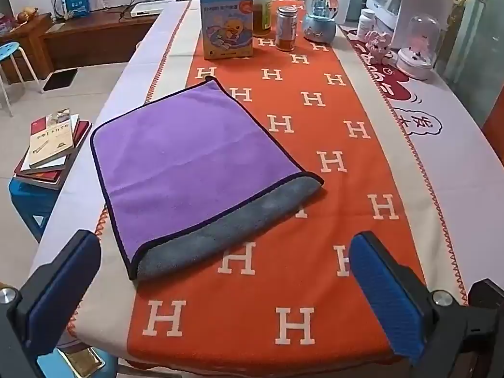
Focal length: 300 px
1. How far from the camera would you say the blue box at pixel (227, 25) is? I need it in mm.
Its depth is about 659 millimetres.
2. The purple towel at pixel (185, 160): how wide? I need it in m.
Close to 0.294 metres.
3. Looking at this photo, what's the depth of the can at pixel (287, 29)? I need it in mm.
707 millimetres, roughly.
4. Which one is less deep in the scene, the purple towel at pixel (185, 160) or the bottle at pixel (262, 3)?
Pretty sure it's the purple towel.
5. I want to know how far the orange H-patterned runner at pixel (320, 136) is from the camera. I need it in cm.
51.3 centimetres, roughly.
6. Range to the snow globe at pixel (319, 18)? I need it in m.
I'd say 0.740 metres.
